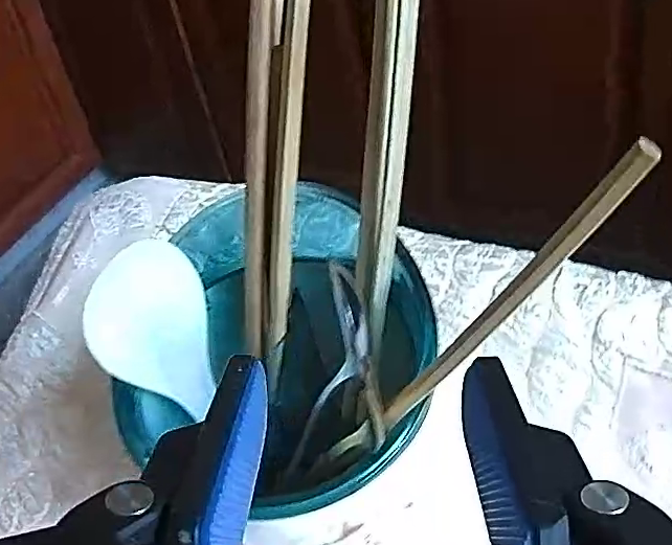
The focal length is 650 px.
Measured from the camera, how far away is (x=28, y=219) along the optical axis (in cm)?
129.9

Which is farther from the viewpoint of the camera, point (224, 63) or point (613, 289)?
point (224, 63)

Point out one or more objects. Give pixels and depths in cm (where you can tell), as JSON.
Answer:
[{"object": "wooden-handled white spoon", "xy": [150, 324], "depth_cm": 23.5}, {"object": "teal holder", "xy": [281, 361]}]

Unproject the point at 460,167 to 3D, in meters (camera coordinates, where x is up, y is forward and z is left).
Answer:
(0.163, 0.996, -0.195)

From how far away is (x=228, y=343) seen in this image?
0.268m

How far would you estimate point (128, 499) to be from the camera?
0.085m

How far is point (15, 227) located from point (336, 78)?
781mm

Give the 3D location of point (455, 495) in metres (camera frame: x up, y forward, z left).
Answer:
(-0.107, 0.291, -0.056)

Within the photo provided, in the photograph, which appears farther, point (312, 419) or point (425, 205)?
point (425, 205)

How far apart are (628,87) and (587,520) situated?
812 millimetres

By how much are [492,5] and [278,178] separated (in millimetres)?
660

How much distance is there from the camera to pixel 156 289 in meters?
0.236

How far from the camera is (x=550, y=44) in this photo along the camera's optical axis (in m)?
0.772

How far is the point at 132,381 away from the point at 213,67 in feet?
3.091

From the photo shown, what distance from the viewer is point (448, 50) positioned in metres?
0.852

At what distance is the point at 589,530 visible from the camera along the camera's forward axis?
0.255 ft

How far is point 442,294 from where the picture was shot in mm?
324

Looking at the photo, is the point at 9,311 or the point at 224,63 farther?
the point at 9,311
